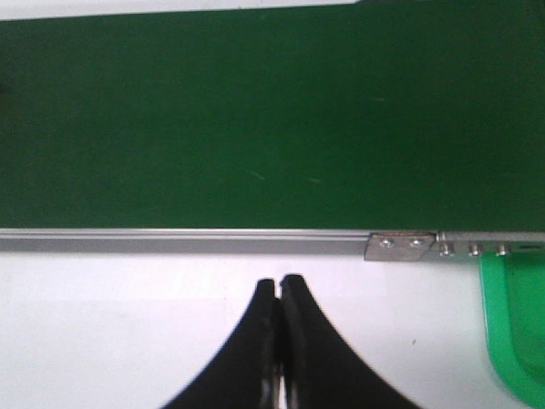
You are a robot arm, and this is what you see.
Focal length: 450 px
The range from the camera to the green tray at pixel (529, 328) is 11.0 inches.
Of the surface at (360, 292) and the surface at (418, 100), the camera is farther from the surface at (360, 292).
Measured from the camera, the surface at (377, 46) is 10.7 inches away.
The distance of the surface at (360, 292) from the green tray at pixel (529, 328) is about 4.1 inches.
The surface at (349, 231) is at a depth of 9.5 inches.
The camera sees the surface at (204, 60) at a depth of 11.1 inches.
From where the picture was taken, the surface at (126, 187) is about 10.3 inches away.
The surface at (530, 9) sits 10.6 inches from the camera.
